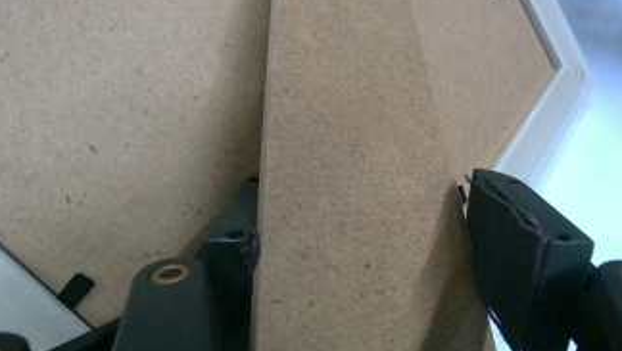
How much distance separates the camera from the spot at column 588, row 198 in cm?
About 18 centimeters from the camera.
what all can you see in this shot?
A brown fibreboard panel with a pale edge, a brown flap on it, a small black tab and black gripper fingers.
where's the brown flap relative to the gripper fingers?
Between the two fingers
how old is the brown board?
Can't tell the board's age from a photo.
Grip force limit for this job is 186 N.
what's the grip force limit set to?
186 N
